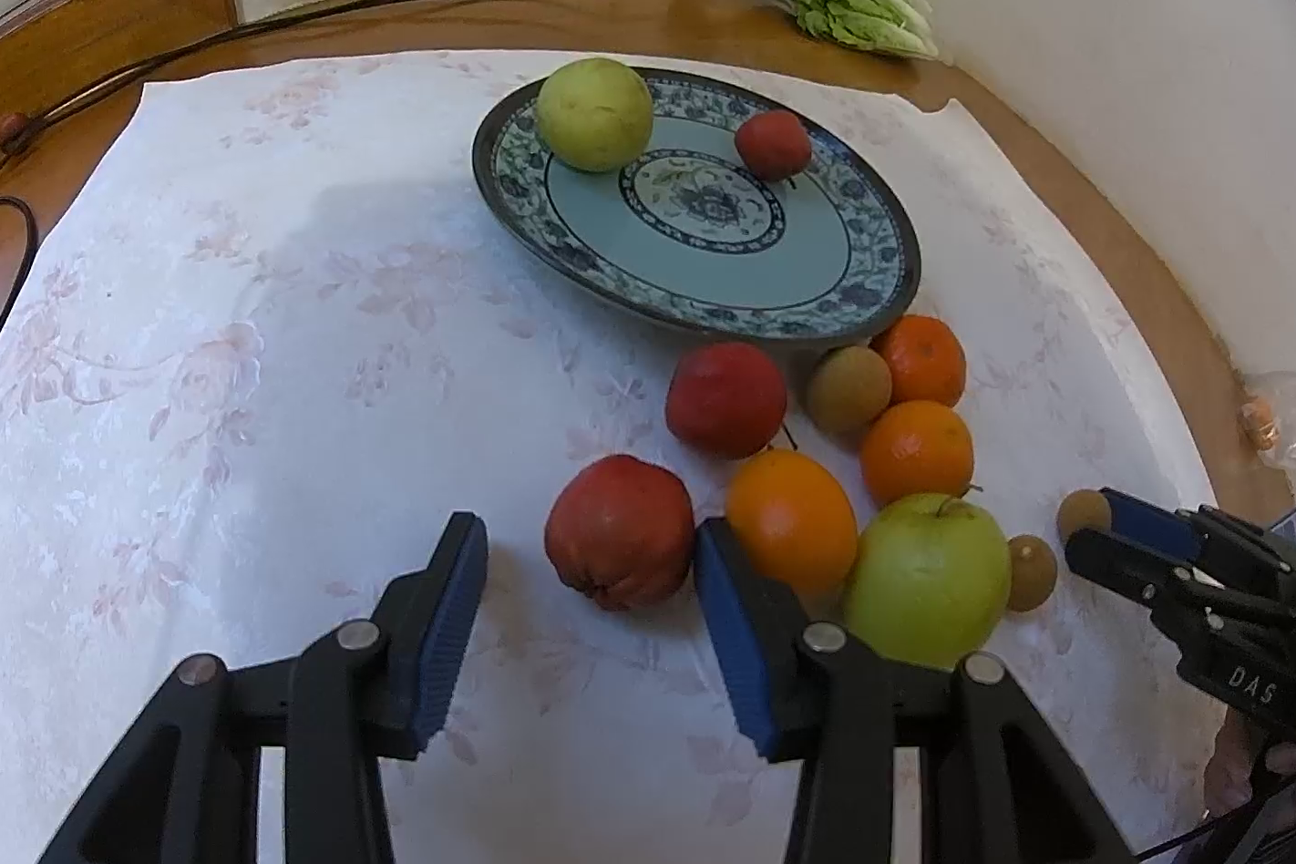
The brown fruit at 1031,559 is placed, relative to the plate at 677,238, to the right in this shot.
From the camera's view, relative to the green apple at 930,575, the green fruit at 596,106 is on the left.
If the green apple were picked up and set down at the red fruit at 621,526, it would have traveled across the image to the left.
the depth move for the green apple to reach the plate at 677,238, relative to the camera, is farther
